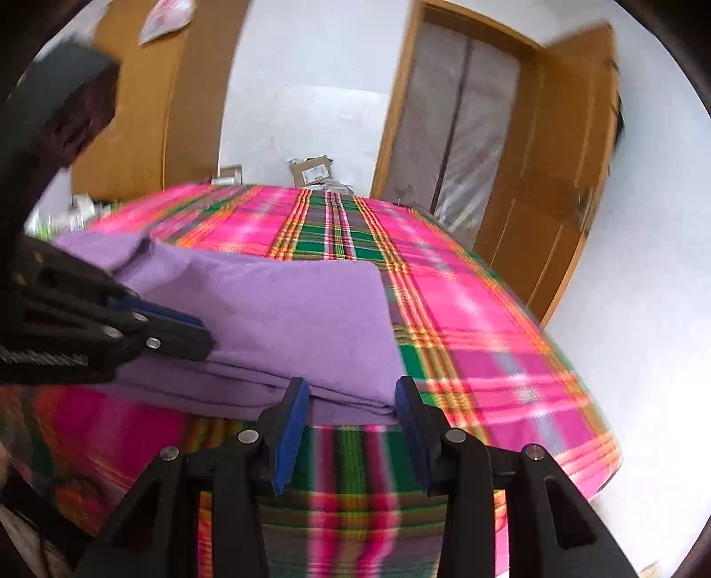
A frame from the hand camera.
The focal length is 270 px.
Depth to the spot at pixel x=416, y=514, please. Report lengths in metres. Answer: 0.10 metres.
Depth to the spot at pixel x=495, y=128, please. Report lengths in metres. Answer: 1.35 metres.
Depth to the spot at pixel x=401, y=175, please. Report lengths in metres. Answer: 1.59 metres.
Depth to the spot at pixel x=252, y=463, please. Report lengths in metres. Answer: 0.07 metres.
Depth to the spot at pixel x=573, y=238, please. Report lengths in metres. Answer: 0.79 metres.
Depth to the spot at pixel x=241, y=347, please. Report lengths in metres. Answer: 0.15 metres.
